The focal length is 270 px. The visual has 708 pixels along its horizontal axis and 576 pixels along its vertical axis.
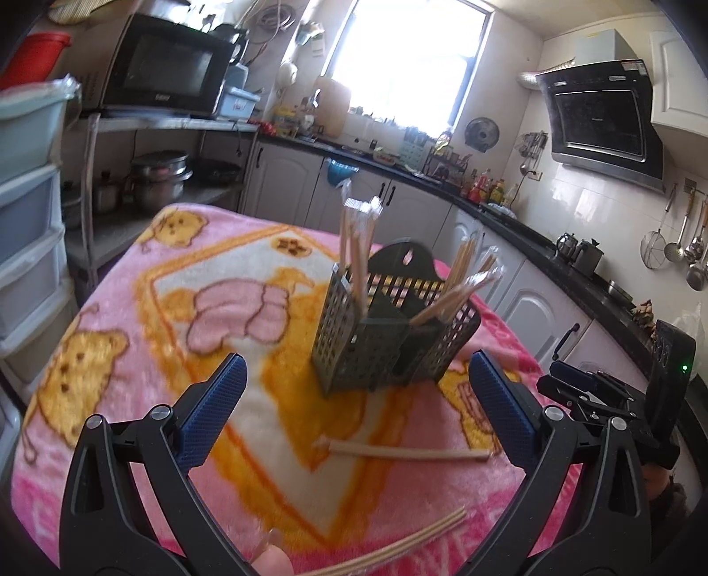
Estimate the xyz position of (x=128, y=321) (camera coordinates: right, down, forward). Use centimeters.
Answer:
(-27.2, 4.7, 24.5)

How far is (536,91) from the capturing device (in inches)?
58.74

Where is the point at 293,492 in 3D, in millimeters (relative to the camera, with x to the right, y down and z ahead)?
(-50, 172, 172)

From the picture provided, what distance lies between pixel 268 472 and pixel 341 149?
1.891 metres

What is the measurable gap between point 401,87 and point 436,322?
2.188m

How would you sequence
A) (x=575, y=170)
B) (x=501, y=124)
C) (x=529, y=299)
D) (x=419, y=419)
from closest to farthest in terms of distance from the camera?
(x=419, y=419)
(x=529, y=299)
(x=575, y=170)
(x=501, y=124)

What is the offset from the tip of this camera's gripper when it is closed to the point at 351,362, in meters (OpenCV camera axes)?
(-0.002, 0.044, 0.131)

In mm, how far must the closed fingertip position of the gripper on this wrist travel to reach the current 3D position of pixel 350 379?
164

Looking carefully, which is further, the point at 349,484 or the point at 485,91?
the point at 485,91

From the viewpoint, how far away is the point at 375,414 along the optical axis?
0.274 meters

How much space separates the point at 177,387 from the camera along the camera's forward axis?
0.699 feet

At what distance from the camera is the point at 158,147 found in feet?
3.149

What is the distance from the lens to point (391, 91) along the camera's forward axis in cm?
176.8

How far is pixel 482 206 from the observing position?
135.6 cm

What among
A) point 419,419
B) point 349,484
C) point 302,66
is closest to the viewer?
point 349,484

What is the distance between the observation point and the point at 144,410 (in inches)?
6.85

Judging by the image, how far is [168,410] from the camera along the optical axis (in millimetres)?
61

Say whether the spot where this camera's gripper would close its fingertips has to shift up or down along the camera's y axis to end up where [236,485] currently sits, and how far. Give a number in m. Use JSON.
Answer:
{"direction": "down", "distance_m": 0.128}

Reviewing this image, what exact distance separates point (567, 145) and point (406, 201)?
3.666ft

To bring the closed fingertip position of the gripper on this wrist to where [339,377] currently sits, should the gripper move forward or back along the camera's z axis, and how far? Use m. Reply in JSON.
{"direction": "forward", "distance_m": 0.140}

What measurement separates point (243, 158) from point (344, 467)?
1.625 meters

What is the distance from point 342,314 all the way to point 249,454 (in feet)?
0.512

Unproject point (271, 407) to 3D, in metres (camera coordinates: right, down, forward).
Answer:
(-0.080, 0.123, 0.241)

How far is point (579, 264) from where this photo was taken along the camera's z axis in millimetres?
929

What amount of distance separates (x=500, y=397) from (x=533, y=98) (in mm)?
2625

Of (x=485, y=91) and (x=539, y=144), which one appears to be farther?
(x=485, y=91)
